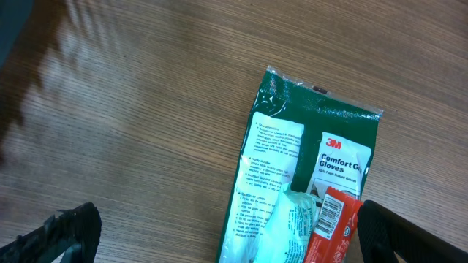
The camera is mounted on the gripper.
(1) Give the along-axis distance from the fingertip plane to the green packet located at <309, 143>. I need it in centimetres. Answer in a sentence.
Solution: The green packet located at <309, 143> lies ahead of the gripper tips, along the gripper axis, by 13.2 cm.
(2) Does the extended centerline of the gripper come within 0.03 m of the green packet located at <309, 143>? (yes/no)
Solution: no
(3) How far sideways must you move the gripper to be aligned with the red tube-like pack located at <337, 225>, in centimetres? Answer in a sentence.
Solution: The side-to-side move that centers the gripper on the red tube-like pack located at <337, 225> is 8.2 cm right.
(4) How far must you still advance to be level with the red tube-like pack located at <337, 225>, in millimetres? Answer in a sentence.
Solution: The fingertips would draw level with the red tube-like pack located at <337, 225> after a forward move of 65 mm.
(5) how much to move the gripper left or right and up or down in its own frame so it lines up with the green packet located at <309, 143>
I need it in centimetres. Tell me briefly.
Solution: Move the gripper 7.4 cm right and 4.0 cm down.
